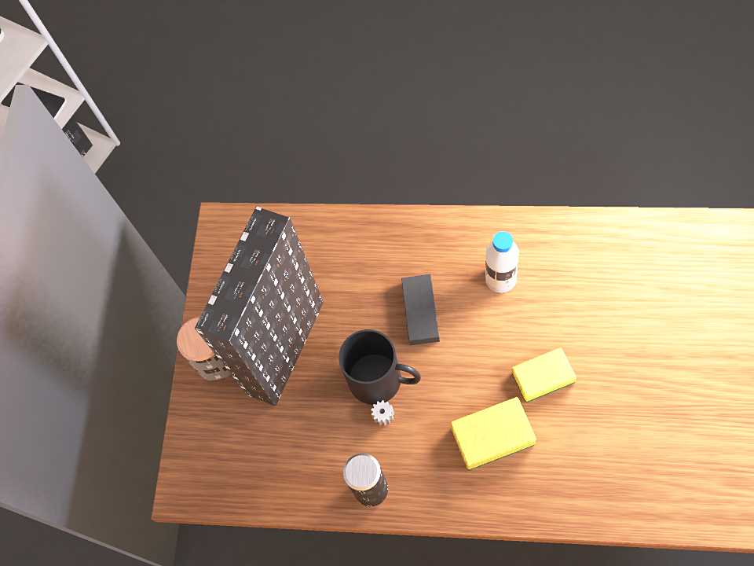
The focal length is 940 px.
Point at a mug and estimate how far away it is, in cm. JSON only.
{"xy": [372, 364], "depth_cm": 151.6}
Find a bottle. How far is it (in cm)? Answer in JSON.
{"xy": [501, 262], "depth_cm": 144.9}
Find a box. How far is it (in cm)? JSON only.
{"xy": [262, 306], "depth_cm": 130.1}
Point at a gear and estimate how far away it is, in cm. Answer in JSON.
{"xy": [378, 412], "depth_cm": 146.4}
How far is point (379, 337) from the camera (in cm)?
143.8
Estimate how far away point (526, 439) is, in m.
1.41
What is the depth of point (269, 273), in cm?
128.6
